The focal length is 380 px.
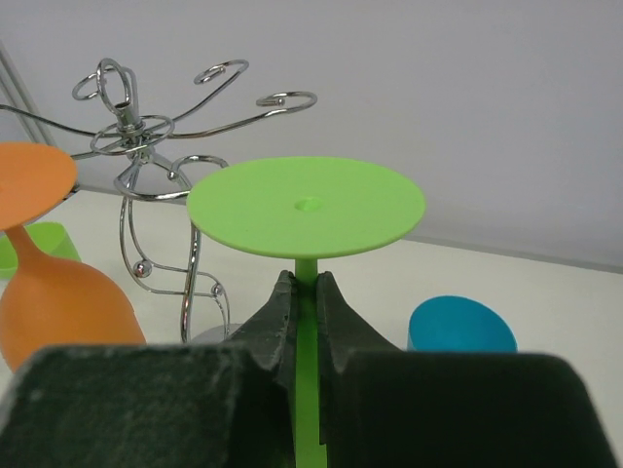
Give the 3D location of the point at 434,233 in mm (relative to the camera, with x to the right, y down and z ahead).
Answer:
(213, -6, 662)

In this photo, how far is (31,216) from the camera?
166 mm

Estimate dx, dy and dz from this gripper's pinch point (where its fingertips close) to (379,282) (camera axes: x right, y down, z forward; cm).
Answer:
(10.2, 5.1, 42.6)

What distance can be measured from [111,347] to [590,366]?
562 mm

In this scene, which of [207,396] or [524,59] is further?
[524,59]

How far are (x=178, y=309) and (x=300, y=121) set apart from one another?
346 mm

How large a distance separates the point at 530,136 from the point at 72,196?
34.84 inches

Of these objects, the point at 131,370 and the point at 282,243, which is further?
the point at 282,243

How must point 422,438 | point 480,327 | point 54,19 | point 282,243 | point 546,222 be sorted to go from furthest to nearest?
point 54,19 → point 546,222 → point 480,327 → point 282,243 → point 422,438

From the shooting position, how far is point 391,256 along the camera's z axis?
0.619 m

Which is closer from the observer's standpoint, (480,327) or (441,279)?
(480,327)

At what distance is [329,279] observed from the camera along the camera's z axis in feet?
0.440

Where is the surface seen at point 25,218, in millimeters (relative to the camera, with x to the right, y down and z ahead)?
(-127, -8, 165)

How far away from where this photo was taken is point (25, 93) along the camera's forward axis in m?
0.754

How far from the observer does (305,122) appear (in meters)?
0.607

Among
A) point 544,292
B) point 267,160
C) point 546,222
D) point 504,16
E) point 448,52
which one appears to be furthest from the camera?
point 546,222

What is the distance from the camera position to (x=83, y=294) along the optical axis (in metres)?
0.227

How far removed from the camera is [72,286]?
224mm

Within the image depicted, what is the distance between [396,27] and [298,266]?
0.465 meters

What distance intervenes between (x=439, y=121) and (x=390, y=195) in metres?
0.472

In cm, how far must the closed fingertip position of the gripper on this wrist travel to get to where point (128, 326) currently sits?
17.0

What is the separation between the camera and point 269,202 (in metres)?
0.119

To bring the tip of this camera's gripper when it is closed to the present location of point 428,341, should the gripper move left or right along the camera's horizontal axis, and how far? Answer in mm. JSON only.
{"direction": "right", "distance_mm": 107}

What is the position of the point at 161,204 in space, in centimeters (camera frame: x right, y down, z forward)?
(-31.4, -6.7, 78.1)

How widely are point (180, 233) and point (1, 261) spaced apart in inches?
11.75

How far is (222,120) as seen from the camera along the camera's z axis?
2.144ft

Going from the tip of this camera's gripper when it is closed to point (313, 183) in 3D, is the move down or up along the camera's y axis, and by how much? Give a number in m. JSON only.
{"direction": "up", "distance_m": 0.036}
